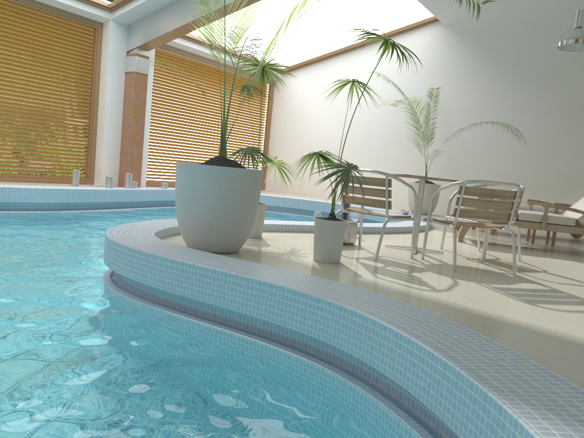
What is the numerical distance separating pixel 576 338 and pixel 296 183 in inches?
440

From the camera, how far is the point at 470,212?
406 centimetres

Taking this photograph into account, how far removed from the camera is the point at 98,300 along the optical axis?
125 inches

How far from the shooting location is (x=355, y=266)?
3.79 meters

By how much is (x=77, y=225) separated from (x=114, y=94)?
4183mm

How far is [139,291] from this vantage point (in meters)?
3.37

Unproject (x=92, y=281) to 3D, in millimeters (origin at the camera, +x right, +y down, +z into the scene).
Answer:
(-1424, 446, 3614)

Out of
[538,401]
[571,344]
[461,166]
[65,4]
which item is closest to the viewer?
[538,401]

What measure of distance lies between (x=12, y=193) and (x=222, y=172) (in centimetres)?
453

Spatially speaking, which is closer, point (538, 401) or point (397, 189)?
point (538, 401)

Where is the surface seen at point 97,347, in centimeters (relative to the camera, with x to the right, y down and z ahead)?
(-93, 61, 241)

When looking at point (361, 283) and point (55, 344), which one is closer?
point (55, 344)

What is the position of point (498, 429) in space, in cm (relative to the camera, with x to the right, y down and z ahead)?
(58, 59, 142)

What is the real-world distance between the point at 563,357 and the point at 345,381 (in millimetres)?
926

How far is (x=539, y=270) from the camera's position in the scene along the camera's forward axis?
4481mm

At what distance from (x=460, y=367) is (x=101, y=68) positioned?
368 inches

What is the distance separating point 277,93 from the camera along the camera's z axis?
13.7 metres

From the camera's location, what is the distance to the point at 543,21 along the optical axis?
10.0 meters

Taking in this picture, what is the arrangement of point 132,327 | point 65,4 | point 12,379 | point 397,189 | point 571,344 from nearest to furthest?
1. point 12,379
2. point 571,344
3. point 132,327
4. point 65,4
5. point 397,189

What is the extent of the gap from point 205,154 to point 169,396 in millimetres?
10698

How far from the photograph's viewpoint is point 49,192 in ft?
23.3

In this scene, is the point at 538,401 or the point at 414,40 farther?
the point at 414,40

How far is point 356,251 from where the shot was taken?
4.54 meters
